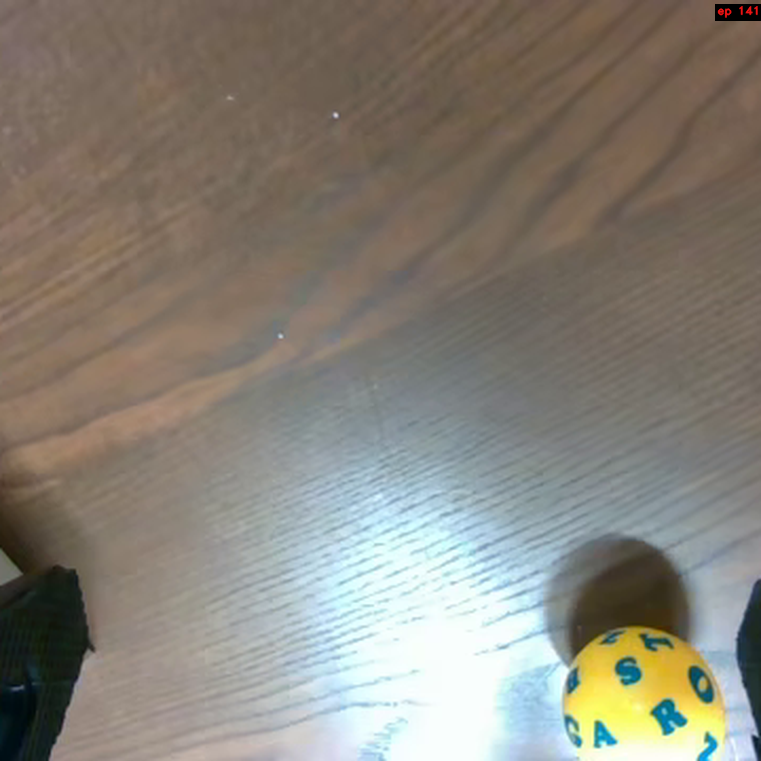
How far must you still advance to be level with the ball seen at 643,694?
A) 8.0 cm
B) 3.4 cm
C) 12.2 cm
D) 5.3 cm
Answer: C
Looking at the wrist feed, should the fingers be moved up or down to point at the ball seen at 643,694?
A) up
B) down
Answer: B
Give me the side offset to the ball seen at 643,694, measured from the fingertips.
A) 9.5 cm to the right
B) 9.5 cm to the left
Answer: A
